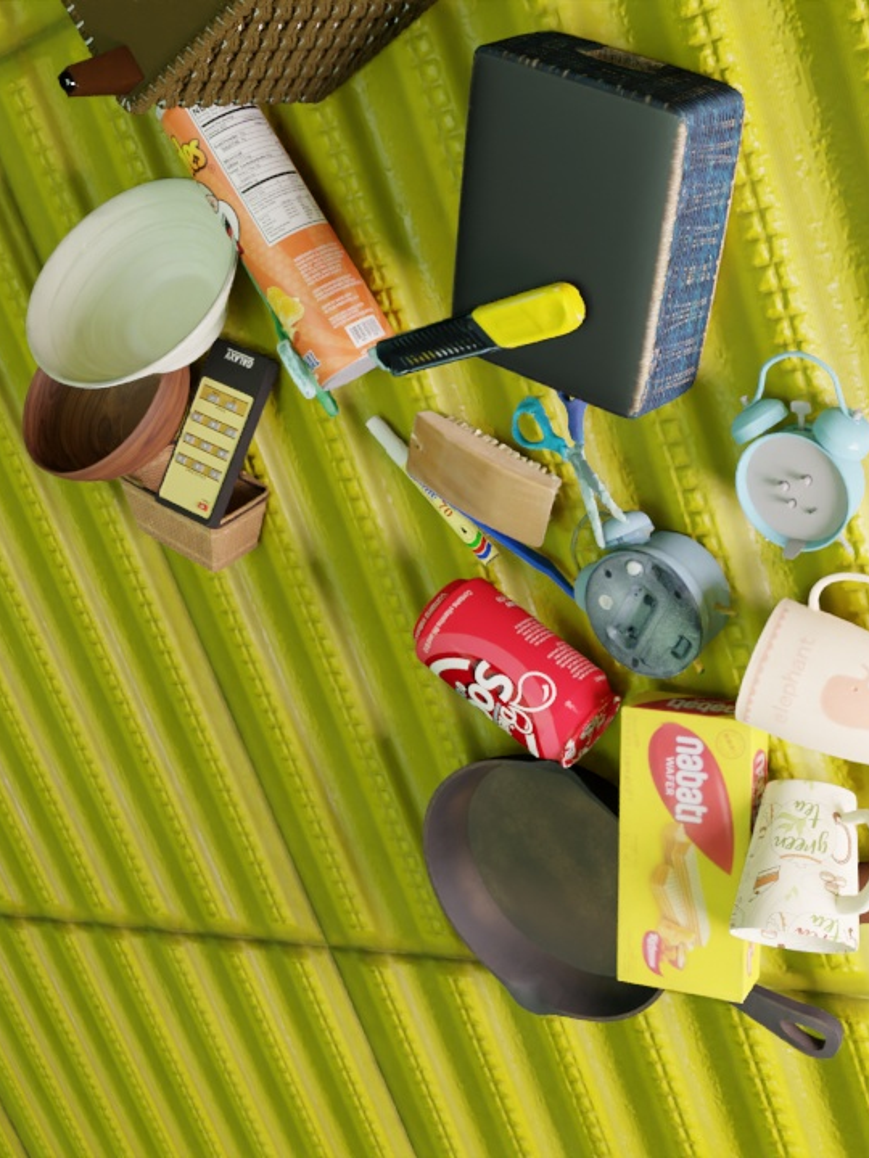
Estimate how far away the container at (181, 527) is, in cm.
116.8
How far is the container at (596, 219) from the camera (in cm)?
85.7
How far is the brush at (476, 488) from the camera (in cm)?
100.0
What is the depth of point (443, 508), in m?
1.044
